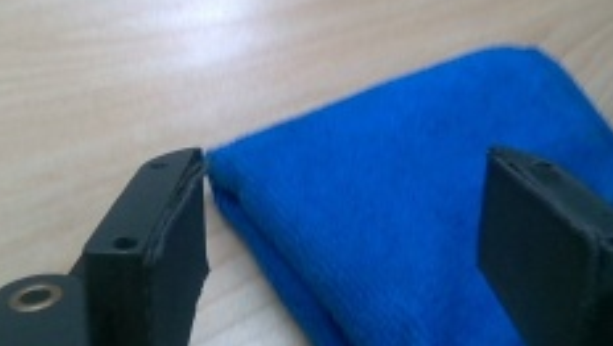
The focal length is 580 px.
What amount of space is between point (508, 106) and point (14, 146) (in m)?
0.175

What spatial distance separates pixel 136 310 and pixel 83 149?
0.136 metres

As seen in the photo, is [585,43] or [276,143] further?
[585,43]

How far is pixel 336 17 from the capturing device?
10.65 inches

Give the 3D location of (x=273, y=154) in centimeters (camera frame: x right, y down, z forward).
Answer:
(-1.0, -0.6, 17.4)

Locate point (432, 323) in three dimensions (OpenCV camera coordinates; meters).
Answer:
(0.032, 0.038, 0.148)

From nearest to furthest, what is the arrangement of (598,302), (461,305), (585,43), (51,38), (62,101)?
(598,302) → (461,305) → (62,101) → (51,38) → (585,43)

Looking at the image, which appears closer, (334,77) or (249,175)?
(249,175)

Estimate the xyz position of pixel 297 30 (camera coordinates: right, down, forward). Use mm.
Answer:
(-4, -64, 258)

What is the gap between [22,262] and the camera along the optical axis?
0.161 meters

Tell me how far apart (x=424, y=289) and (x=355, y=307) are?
2.0cm

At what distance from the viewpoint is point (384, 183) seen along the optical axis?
0.175 meters

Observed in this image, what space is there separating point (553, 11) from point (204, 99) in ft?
0.668

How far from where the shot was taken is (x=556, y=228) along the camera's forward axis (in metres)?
0.081

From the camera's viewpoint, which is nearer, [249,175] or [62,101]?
[249,175]

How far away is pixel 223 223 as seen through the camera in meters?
0.183

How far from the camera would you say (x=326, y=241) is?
15.6 cm

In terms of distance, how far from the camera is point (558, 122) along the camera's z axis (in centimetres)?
21.3

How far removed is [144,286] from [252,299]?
101 mm

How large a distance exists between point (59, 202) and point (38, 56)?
7.2cm

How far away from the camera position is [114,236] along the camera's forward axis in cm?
7.4

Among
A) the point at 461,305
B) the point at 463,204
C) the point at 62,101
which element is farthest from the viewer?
the point at 62,101

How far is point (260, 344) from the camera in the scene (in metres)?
0.159
